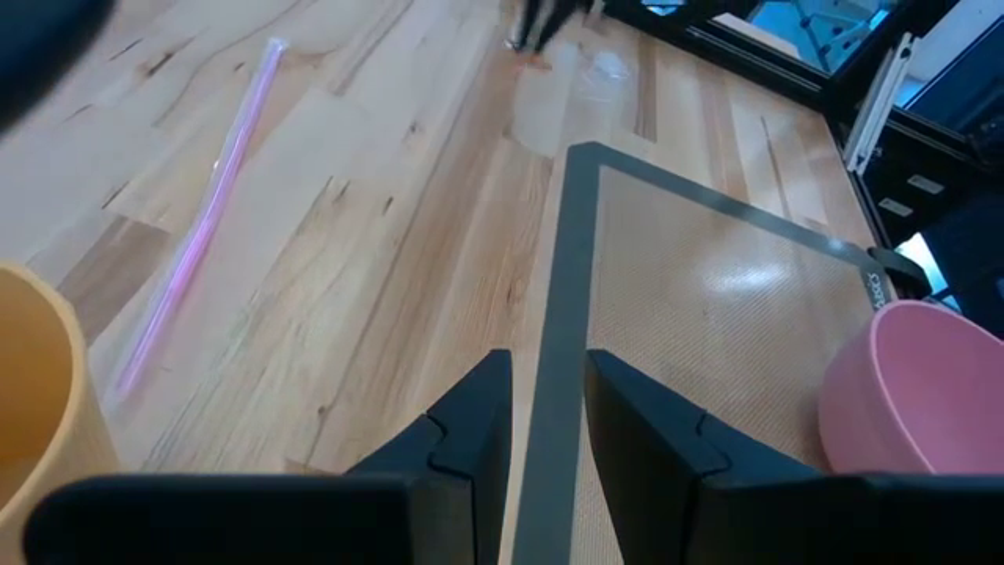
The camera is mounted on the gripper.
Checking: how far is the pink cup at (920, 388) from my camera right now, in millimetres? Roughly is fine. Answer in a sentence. It's 344 millimetres away.
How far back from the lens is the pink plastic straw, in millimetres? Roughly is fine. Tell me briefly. Looks like 247 millimetres.
